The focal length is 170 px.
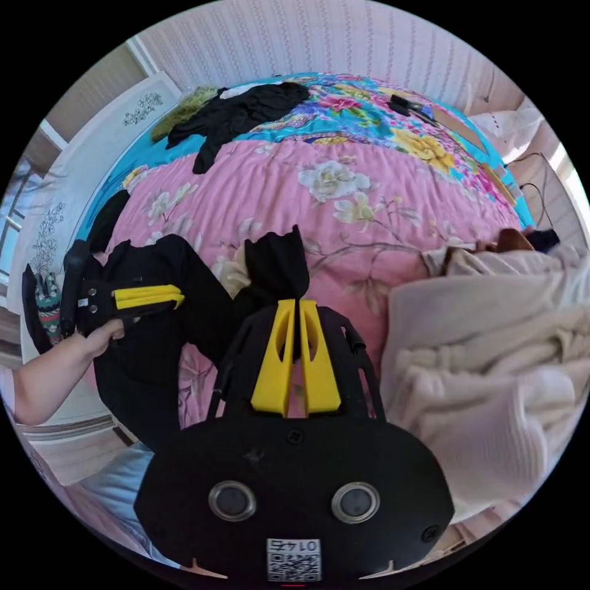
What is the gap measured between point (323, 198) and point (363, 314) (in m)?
0.23

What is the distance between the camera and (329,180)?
0.992ft

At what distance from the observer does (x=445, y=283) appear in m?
0.14

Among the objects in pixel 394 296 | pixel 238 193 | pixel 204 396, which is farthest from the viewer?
pixel 238 193

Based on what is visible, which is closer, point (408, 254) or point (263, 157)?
point (408, 254)

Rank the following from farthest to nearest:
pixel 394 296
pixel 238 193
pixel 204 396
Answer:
1. pixel 238 193
2. pixel 204 396
3. pixel 394 296

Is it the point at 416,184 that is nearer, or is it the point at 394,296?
the point at 394,296

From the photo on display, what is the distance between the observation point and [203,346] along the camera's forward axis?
0.28 m

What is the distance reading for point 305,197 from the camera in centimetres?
30.3

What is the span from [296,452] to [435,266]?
1.097 feet

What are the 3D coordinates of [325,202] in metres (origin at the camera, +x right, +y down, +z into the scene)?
(0.055, -0.188, 0.294)

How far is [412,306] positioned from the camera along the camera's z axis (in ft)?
0.59

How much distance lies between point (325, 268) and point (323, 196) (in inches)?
5.89

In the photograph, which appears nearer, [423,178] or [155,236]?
[423,178]

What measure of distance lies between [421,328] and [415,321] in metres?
0.01

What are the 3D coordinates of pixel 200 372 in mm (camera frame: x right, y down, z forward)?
(-182, 135, 282)

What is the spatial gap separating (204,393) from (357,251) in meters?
0.38

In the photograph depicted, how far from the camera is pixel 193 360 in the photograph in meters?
0.29

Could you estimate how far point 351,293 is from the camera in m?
0.27

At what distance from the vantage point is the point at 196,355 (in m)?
0.29

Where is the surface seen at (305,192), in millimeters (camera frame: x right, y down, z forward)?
(18, -218, 305)

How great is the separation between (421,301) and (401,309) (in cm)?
3.2

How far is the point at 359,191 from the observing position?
288 millimetres
